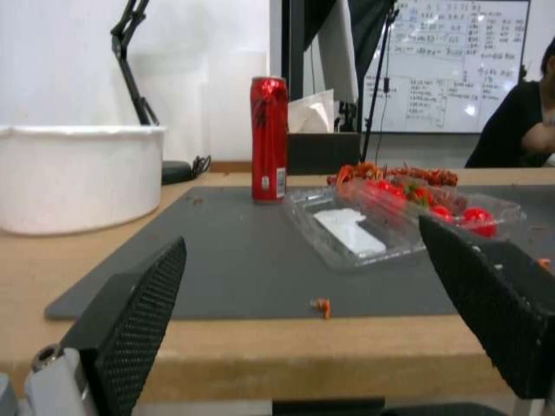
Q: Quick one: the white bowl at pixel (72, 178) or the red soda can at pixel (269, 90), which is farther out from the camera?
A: The red soda can lies farther out.
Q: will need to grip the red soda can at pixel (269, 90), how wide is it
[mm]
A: Somewhere near 52 mm.
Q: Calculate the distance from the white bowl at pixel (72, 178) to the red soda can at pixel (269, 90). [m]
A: Just about 0.256 m.
